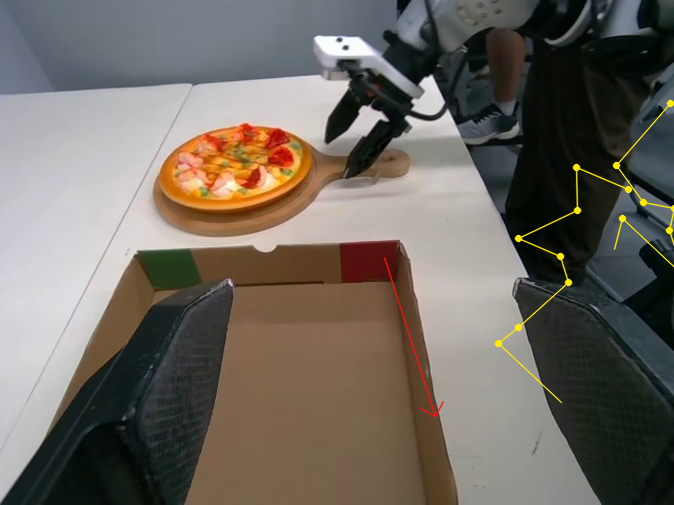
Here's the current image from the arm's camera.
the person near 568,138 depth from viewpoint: 870 millimetres
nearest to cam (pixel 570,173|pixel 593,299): pixel 593,299
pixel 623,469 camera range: 64 millimetres
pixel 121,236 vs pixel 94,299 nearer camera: pixel 94,299
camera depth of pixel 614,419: 66 millimetres
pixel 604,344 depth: 68 millimetres
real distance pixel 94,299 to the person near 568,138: 914 millimetres
